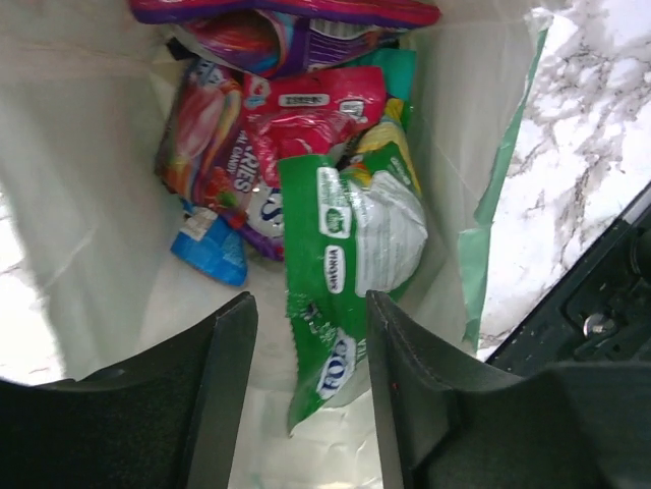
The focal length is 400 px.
the green packet at [356, 233] fingertip range (inches) = 2
